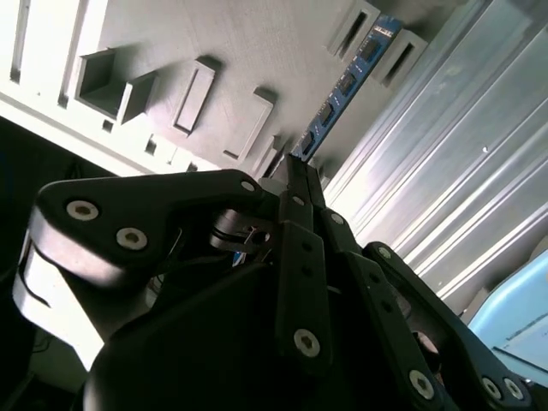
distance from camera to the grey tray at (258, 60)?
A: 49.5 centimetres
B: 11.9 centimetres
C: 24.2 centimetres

C: 24.2 centimetres

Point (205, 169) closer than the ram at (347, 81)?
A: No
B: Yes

A: No

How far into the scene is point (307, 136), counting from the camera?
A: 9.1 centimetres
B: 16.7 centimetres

B: 16.7 centimetres

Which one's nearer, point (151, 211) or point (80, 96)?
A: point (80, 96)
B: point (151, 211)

B: point (151, 211)

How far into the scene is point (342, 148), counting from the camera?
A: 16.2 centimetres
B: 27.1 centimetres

B: 27.1 centimetres

